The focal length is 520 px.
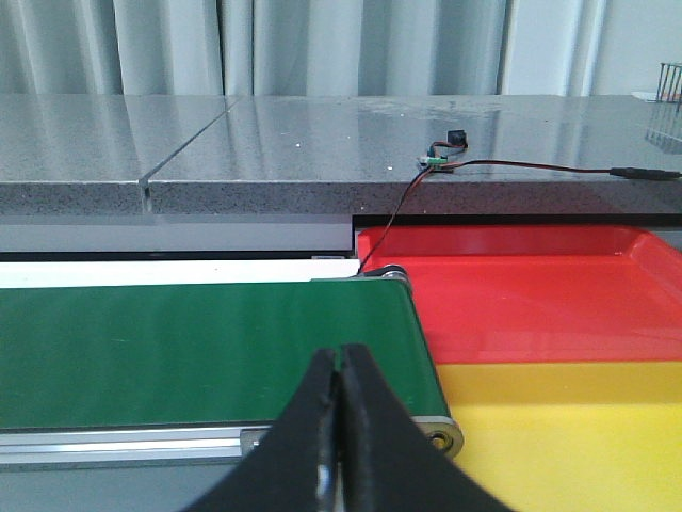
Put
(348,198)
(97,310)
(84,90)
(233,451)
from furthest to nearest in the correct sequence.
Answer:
(84,90)
(348,198)
(97,310)
(233,451)

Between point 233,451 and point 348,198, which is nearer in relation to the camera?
point 233,451

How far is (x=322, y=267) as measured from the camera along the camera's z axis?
584 millimetres

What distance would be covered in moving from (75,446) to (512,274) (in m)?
0.436

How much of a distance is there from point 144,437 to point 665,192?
1.810 ft

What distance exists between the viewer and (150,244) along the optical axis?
594 mm

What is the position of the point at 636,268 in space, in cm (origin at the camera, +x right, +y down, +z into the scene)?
(32.2, 2.7, 56.9)

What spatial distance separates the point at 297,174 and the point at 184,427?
35.1cm

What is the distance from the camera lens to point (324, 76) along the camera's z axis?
3.927 feet

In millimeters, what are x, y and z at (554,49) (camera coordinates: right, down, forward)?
(466, -416, 1137)

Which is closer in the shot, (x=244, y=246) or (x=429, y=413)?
(x=429, y=413)

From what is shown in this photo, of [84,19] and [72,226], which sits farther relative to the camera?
[84,19]

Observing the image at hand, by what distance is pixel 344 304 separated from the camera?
376mm

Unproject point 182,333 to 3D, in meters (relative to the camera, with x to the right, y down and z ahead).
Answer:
(-0.101, 0.059, 0.345)

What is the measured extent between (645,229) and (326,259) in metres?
0.358

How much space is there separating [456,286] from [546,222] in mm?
143

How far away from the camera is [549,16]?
111.3cm

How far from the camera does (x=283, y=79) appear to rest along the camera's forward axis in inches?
47.10

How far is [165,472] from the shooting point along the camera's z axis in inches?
11.00

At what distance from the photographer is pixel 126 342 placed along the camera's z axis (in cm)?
33.5

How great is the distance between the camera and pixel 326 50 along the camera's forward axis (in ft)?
3.864

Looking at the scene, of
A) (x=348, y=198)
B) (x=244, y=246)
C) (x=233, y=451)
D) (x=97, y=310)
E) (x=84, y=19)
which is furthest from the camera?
(x=84, y=19)

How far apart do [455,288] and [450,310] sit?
4.6cm
